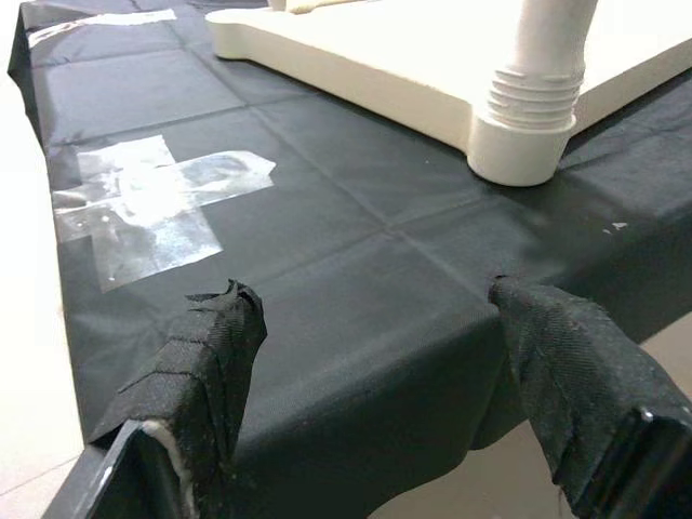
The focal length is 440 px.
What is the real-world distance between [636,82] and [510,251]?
0.753 feet

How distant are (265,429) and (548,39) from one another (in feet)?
0.728

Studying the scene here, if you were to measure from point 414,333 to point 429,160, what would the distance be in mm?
146

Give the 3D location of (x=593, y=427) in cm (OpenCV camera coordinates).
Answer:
(3.7, 2.6, 6.8)

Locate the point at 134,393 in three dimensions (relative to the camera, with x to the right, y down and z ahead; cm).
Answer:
(-3.2, 1.9, 6.4)

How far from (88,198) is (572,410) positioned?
26.1 centimetres

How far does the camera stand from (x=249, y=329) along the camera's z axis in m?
0.094

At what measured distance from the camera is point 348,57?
345 millimetres

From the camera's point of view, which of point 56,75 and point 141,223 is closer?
point 141,223

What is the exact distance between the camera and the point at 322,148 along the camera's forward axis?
0.291 m

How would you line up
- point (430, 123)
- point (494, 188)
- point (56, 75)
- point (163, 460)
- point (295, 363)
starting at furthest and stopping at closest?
point (56, 75)
point (430, 123)
point (494, 188)
point (295, 363)
point (163, 460)

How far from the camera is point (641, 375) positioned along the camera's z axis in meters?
0.065

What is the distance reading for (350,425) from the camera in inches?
6.15

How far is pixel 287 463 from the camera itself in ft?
0.480

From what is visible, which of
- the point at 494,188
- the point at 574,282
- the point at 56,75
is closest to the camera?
the point at 574,282

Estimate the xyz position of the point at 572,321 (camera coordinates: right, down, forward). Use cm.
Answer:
(3.9, 1.1, 7.7)

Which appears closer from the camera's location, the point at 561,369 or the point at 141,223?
the point at 561,369

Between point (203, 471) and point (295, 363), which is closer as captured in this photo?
point (203, 471)

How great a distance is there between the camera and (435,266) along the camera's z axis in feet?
0.654

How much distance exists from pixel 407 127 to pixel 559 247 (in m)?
0.158

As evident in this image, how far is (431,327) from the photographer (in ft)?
0.563

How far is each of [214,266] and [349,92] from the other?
0.218m

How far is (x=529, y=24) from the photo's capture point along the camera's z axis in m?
0.219
